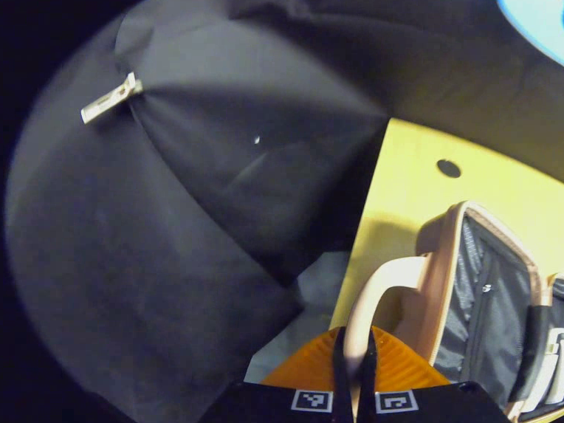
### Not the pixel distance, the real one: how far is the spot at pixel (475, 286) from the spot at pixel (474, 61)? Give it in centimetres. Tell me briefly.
~34.7 cm

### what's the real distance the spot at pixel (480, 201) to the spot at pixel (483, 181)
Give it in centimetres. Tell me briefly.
5.6 cm or so.

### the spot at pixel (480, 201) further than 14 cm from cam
Yes

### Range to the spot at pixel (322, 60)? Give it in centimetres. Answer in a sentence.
That's 29.9 cm.

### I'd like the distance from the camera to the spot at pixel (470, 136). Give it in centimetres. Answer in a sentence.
The spot at pixel (470, 136) sits about 33.6 cm away.

